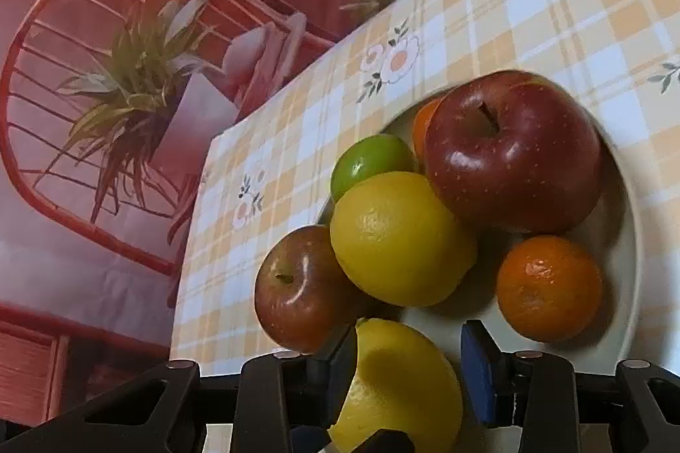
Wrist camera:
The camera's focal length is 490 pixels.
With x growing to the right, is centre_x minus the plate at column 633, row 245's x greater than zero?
no
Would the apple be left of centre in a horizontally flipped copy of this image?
yes
